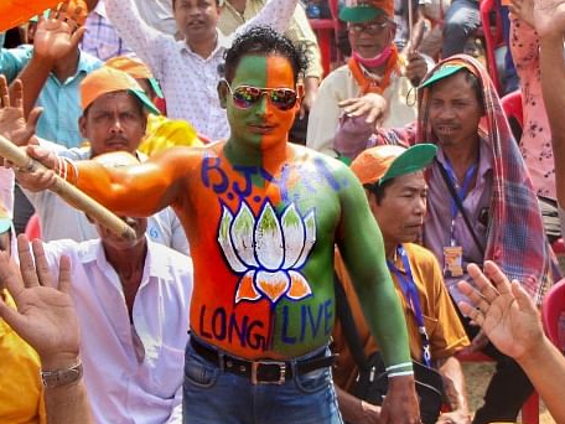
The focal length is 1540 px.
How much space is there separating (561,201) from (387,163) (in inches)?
25.7

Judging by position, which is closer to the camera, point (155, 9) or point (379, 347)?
point (379, 347)

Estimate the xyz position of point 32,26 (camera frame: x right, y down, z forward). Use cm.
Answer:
(-156, -116, 954)

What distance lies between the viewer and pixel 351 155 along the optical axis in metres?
7.32

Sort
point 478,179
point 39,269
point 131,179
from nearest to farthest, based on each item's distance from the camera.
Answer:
point 39,269 → point 131,179 → point 478,179

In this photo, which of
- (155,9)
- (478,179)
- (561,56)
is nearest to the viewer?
(561,56)

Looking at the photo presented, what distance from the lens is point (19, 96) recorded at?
18.0 ft

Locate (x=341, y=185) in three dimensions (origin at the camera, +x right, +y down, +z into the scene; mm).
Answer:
(178, -81, 4709)

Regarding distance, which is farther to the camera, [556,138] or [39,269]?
[556,138]

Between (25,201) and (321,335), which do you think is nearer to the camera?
(321,335)

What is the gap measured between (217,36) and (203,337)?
387cm

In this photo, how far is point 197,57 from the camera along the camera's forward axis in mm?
8155

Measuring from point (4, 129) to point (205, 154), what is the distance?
2.99ft

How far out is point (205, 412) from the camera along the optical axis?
4.66 meters

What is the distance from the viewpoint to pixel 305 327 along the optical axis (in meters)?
4.59

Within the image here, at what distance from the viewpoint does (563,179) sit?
556cm

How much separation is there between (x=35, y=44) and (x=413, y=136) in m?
1.84

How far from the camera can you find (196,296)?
4681 mm

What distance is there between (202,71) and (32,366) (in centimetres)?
334

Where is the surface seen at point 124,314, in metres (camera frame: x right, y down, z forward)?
(-0.58, 0.38, 5.68)

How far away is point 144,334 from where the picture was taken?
567 cm

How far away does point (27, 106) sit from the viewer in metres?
7.47

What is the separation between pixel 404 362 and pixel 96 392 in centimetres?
143
